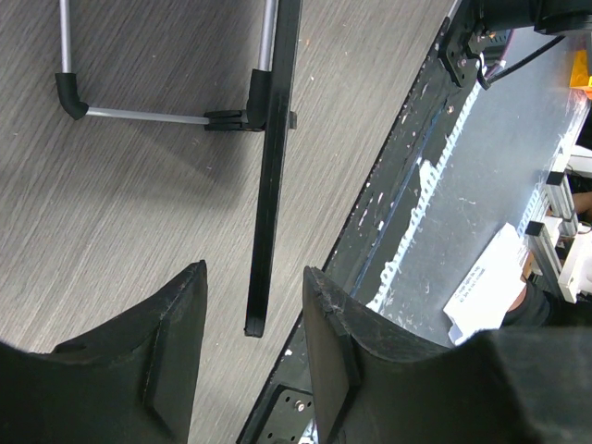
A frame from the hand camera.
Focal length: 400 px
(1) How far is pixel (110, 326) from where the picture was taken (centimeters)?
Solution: 8.5 cm
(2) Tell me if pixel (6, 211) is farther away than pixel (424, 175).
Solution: nope
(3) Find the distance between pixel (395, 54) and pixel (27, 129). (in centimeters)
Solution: 35.5 cm
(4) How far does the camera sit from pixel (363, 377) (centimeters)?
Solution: 6.2 cm
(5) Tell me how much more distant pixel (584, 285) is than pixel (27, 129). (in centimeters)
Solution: 80.7 cm
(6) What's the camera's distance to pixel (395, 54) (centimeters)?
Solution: 42.7 cm
